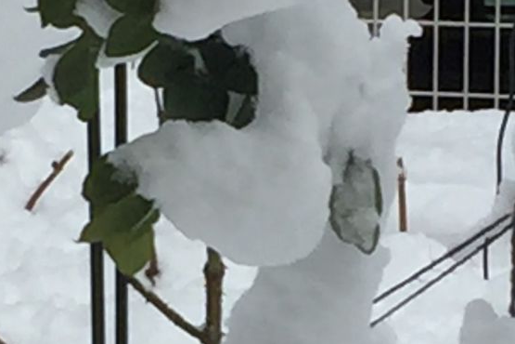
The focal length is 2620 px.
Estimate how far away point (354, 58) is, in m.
1.734
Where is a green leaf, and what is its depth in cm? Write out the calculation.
Pixel: (357, 205)
Edge pixels: (353, 152), (358, 249)
Size in pixels = sqrt((358 - 353)**2 + (249 - 152)**2) = 97 px
True size ~ 6.3 cm
Depth = focal length * true size / size in pixels = 2620 * 6.3 / 97 = 170.2 cm
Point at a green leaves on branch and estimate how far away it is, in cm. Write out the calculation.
Pixel: (161, 65)
Edge pixels: (36, 6), (257, 100)
Size in pixels = sqrt((257 - 36)**2 + (100 - 6)**2) = 240 px
True size ~ 15.5 cm
Depth = focal length * true size / size in pixels = 2620 * 15.5 / 240 = 169.2 cm
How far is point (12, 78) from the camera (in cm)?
205.0
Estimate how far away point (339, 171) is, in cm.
171.0
